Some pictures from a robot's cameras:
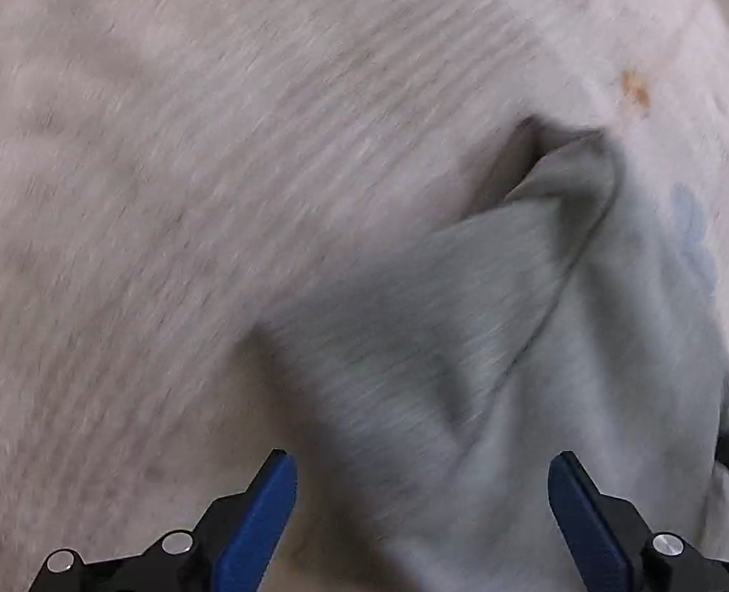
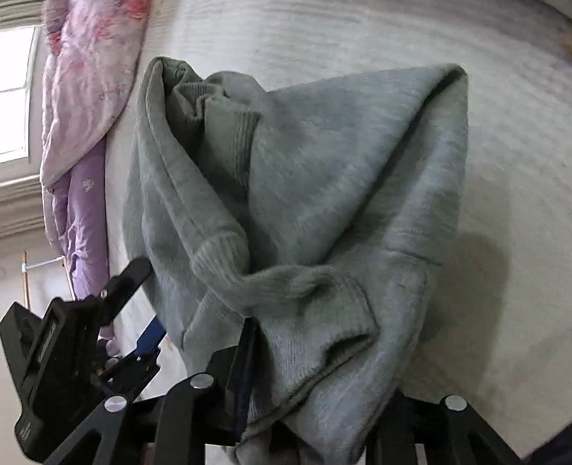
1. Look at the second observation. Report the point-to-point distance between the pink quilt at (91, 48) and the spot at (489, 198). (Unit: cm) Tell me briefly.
Estimated: 65.7 cm.
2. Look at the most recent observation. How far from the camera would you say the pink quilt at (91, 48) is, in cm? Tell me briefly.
38.0 cm or so.
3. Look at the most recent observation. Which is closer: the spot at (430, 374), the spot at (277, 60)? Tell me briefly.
The spot at (430, 374) sits closer.
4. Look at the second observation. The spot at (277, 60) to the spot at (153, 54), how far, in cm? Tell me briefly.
Roughly 33.3 cm.
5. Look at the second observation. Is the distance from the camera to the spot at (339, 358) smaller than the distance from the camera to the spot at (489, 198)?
yes
